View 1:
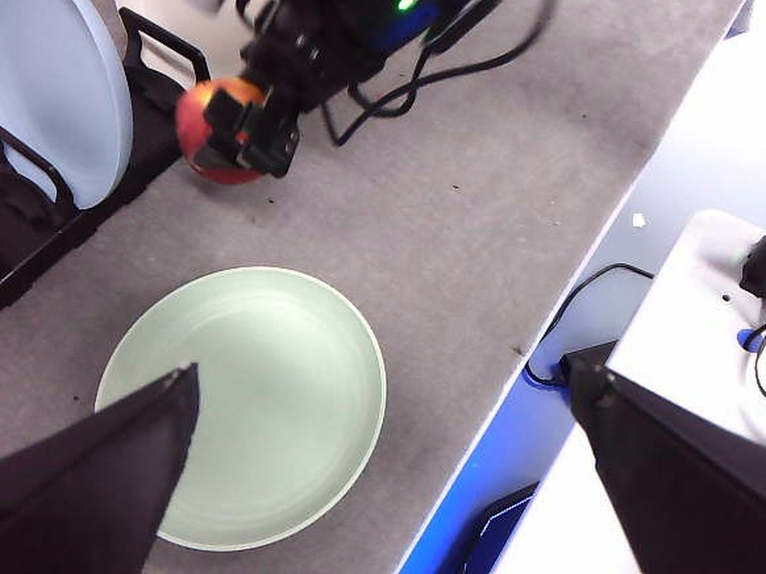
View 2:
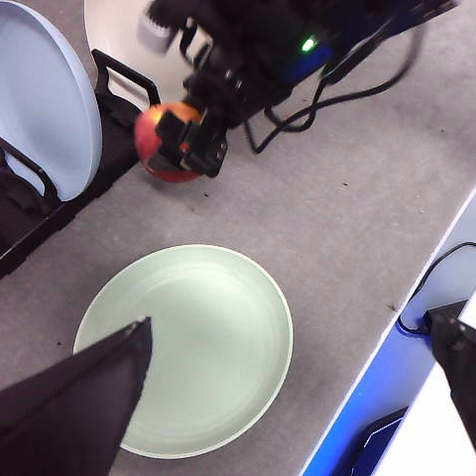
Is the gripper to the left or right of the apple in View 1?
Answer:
right
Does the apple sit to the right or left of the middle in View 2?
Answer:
left
